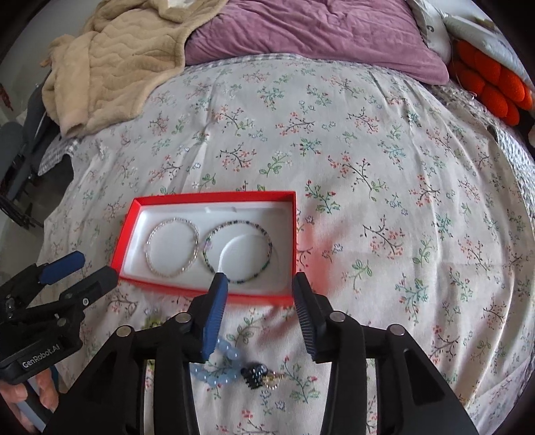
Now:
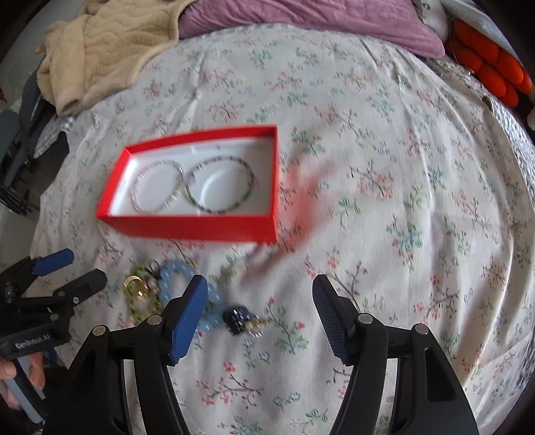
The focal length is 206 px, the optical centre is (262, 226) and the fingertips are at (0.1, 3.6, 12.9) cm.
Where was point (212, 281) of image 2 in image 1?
[229, 339]
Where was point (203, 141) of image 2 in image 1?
[218, 202]
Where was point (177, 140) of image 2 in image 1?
[190, 197]
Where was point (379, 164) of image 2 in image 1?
[391, 220]
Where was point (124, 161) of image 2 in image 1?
[135, 213]
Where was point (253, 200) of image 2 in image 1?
[271, 270]
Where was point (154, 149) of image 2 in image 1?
[166, 204]
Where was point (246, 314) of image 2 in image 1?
[263, 370]
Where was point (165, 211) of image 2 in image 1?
[181, 277]
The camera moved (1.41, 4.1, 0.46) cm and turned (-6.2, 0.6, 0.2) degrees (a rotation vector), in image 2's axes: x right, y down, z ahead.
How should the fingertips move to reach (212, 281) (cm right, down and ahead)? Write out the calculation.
Match in image 1: (229, 339)
Lens distortion: too large to triangulate
Depth ≈ 18.4 cm
Right of the camera ≈ -4.7 cm
Down from the camera ≈ 5.1 cm
Offset = (right, down, depth) − fingertips = (-4.7, 5.1, 18.4) − (0.1, 3.6, 12.9) = (-4.8, 1.5, 5.5) cm
Would closing now pinch that exact spot? no
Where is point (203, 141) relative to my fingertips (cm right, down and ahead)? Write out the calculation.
Match in image 1: (218, 202)
Lens distortion: too large to triangulate
Depth ≈ 19.0 cm
Right of the camera ≈ -6.0 cm
Down from the camera ≈ -8.6 cm
Offset = (right, down, depth) − fingertips = (-6.0, -8.6, 19.0) − (0.1, 3.6, 12.9) = (-6.1, -12.2, 6.1) cm
Would closing now pinch that exact spot? no
